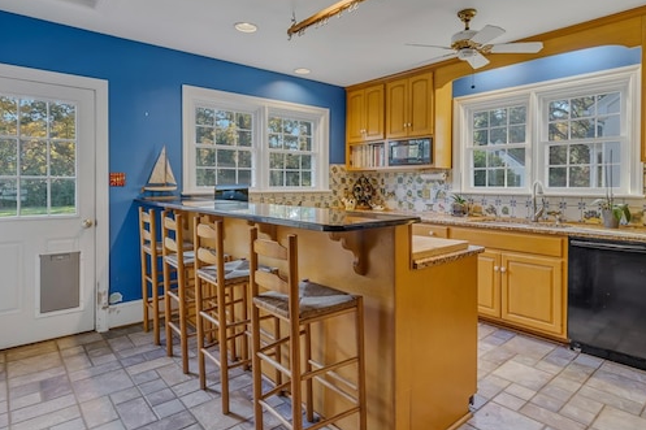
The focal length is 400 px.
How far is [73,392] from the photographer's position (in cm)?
252

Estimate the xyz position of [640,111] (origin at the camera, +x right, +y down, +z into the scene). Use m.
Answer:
(2.51, -0.83, 3.09)

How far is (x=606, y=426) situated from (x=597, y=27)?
9.13ft

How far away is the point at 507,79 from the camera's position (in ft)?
13.1

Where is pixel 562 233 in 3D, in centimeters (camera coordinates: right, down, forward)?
(185, 14, 309)

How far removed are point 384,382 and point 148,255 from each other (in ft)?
8.67

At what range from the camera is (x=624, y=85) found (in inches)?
129

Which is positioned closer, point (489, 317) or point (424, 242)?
point (424, 242)

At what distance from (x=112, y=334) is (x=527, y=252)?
3488 millimetres

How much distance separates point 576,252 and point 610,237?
0.25 metres

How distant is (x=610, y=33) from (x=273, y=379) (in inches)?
138

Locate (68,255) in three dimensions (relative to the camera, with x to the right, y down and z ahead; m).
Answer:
(-2.08, 0.32, 3.34)

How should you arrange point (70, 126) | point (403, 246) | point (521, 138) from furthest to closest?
point (521, 138) > point (70, 126) > point (403, 246)

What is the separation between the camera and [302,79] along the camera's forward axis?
4800 mm

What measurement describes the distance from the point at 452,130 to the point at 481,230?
1433mm

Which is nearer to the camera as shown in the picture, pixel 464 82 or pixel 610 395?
pixel 610 395

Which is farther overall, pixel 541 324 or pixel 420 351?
pixel 541 324

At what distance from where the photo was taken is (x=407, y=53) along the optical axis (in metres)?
3.87

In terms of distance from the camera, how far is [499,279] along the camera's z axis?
3.50 meters

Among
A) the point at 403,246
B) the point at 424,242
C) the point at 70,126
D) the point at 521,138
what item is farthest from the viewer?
the point at 521,138

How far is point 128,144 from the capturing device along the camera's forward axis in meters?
3.55

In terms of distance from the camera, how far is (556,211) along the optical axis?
374 cm

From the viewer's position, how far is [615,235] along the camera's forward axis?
9.28 ft
